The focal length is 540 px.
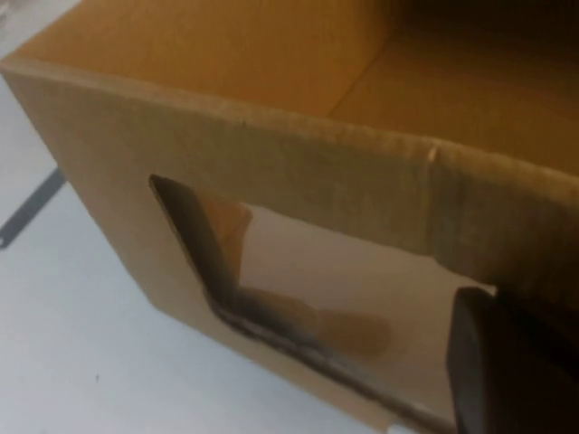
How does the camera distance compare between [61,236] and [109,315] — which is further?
[61,236]

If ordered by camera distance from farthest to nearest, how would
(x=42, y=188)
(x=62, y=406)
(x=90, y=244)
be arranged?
(x=42, y=188)
(x=90, y=244)
(x=62, y=406)

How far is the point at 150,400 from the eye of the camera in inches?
15.97

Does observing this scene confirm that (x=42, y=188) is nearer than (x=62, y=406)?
No

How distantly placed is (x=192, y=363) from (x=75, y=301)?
14.0cm

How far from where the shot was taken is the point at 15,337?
47.5 cm

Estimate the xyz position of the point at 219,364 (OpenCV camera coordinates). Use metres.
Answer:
(-0.047, 0.103, 0.414)

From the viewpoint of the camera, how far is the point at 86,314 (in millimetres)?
476

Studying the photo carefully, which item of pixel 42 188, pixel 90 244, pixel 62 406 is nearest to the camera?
pixel 62 406

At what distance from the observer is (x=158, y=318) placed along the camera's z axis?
456 mm

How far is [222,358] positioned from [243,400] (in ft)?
0.131

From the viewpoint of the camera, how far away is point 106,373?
0.430 metres

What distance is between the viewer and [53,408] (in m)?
0.419

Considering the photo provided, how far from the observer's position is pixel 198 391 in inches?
15.84

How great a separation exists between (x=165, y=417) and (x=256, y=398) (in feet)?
0.221

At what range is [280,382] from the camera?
1.291 ft

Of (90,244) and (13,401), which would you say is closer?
(13,401)

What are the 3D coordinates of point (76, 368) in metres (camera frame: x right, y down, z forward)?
(-0.163, 0.112, 0.439)

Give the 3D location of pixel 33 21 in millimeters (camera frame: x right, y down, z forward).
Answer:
(-442, -371, 981)

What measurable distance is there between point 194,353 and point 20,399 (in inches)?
5.54

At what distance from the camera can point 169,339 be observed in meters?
0.439

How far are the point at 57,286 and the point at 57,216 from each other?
10.0 cm

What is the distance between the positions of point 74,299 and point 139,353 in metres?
0.097
